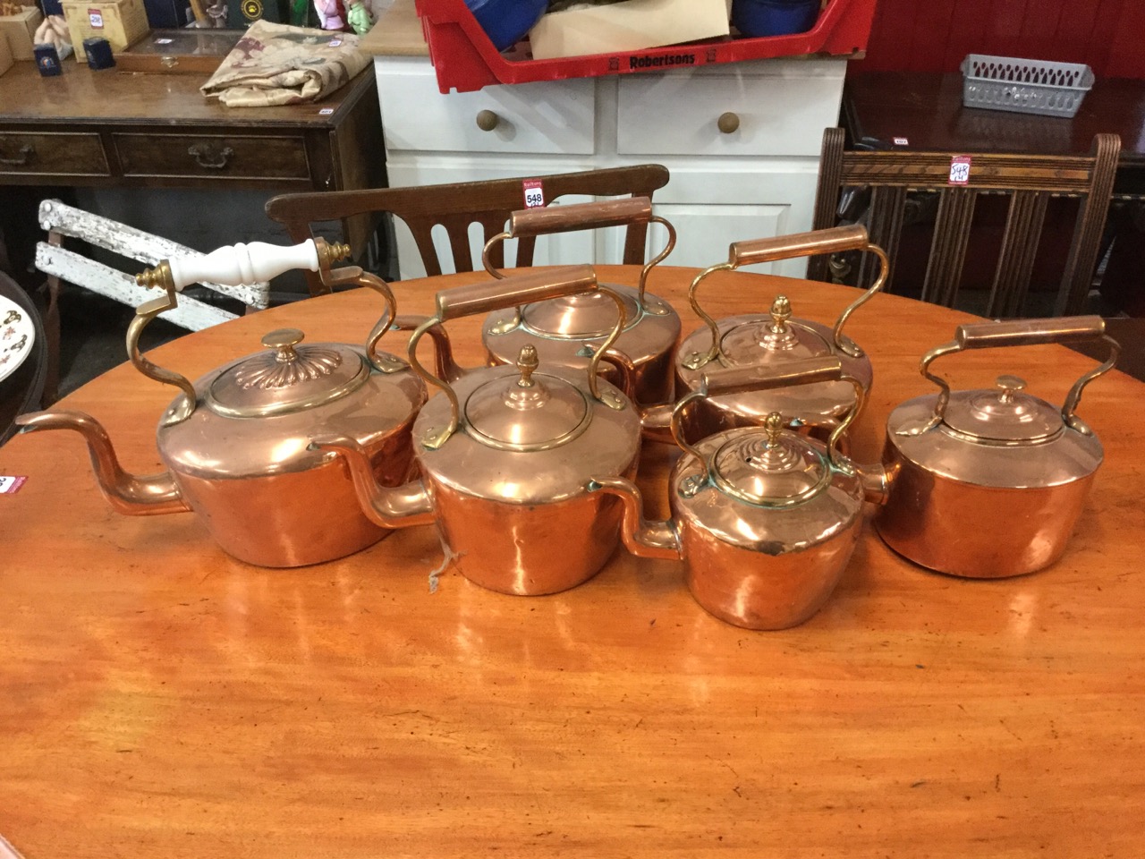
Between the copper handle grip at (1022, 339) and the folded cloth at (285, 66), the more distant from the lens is the folded cloth.
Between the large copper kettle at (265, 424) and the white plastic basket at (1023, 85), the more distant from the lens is the white plastic basket.
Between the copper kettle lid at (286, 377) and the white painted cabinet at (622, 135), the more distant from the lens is the white painted cabinet.
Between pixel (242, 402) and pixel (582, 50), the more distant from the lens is pixel (582, 50).
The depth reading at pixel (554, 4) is 2.01 m.
